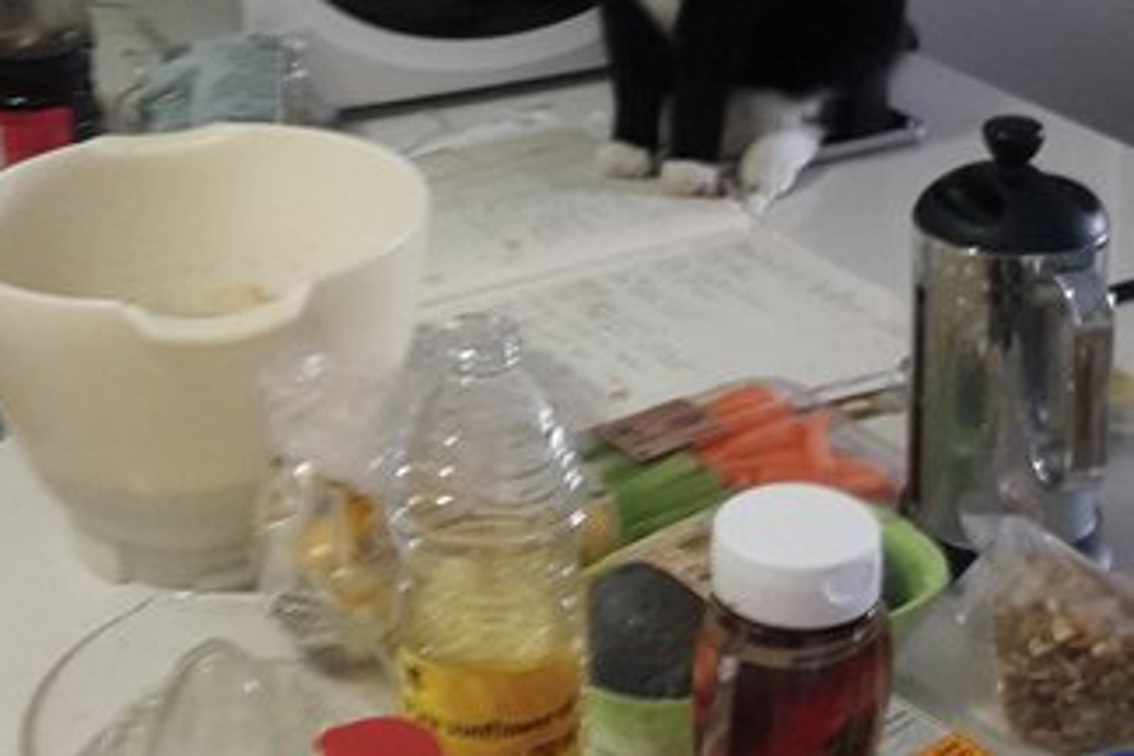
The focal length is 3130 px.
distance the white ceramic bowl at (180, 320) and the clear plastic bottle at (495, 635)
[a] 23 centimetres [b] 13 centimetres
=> [a] 23 centimetres
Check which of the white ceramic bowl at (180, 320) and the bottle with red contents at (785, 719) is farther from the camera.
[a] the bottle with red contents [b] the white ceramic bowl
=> [b] the white ceramic bowl
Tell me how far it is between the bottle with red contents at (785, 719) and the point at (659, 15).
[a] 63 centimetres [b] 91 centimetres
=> [b] 91 centimetres
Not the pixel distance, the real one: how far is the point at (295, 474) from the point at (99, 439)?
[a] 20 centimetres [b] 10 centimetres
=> [b] 10 centimetres
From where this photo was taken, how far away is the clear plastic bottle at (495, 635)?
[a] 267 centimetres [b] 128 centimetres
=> [b] 128 centimetres
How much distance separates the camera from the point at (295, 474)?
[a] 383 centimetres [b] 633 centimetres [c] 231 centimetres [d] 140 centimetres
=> [d] 140 centimetres
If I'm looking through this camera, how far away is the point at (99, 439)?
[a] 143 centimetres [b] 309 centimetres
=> [a] 143 centimetres
